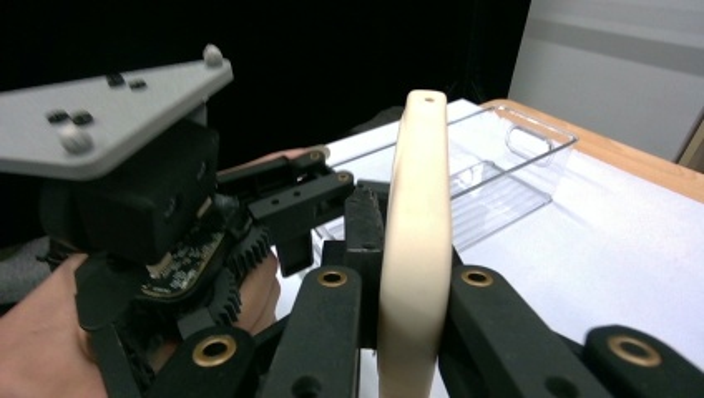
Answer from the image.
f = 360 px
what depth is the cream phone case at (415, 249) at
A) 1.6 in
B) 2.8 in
B
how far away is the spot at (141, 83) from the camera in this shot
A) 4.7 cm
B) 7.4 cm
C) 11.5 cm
C
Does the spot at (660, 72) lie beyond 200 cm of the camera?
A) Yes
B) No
B
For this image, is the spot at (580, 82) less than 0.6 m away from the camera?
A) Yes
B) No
B
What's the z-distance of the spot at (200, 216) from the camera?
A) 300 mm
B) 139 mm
B
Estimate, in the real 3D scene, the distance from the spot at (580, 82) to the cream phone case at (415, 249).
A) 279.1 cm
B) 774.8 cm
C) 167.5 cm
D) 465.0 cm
C
